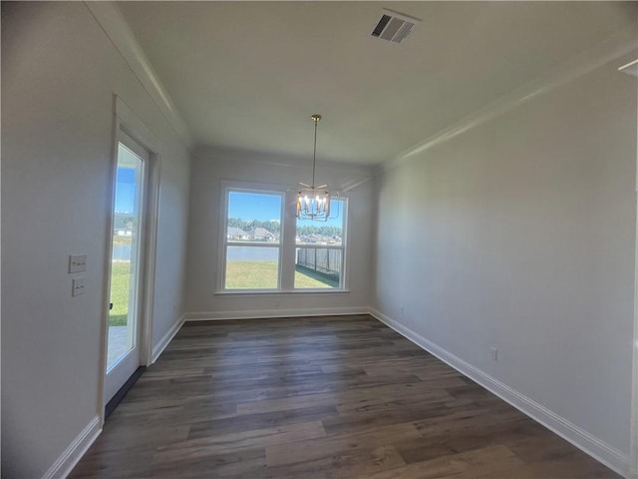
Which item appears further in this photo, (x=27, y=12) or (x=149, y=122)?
(x=149, y=122)

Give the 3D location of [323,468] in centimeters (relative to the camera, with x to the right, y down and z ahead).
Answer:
(3, 139, 165)

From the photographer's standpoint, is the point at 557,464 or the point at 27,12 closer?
the point at 27,12

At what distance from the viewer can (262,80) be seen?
2.45 meters

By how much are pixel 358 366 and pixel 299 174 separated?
11.0 ft

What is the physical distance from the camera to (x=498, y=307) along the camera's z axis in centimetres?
261

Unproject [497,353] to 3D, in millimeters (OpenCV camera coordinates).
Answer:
(1717, 1095, 2605)

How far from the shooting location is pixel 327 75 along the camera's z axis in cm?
233

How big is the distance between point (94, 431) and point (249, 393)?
3.56ft

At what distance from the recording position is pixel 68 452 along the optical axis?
1.56 meters

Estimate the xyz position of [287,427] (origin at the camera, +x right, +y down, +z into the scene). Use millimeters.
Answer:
(-232, 1388, 2006)

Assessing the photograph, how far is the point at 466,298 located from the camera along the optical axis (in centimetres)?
301

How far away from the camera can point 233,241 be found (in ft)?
15.6

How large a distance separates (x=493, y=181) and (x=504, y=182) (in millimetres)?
129

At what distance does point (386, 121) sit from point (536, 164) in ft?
5.18

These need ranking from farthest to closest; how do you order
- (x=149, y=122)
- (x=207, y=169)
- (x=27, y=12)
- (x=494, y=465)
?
(x=207, y=169), (x=149, y=122), (x=494, y=465), (x=27, y=12)

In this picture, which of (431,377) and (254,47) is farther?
(431,377)

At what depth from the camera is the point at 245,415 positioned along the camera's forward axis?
213 centimetres

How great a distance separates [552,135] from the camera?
7.23 ft

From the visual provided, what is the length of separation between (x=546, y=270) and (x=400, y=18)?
7.16ft

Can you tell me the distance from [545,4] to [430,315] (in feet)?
10.3

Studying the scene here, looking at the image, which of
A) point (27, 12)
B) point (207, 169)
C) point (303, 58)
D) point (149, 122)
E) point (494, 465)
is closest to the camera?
point (27, 12)

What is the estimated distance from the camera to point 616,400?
5.74 ft
